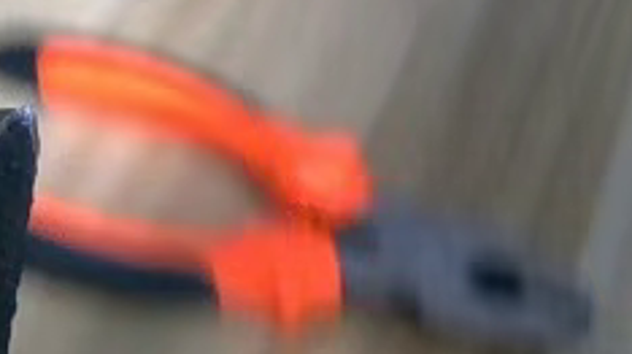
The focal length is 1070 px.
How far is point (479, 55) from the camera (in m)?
0.29
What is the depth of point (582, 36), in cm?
29.7
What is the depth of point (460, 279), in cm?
23.3
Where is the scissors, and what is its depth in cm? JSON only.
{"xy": [336, 247], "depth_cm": 23.5}
